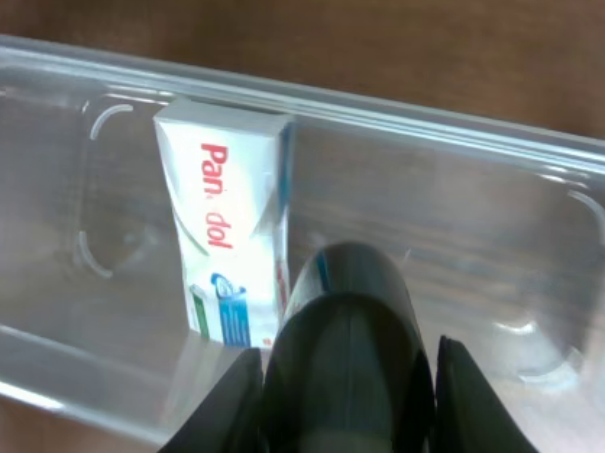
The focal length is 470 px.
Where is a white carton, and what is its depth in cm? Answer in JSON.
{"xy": [225, 144], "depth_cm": 17.6}
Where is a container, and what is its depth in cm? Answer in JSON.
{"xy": [592, 253], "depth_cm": 23.1}
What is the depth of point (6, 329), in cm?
21.7
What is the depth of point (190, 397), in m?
0.275
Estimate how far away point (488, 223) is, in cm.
23.8
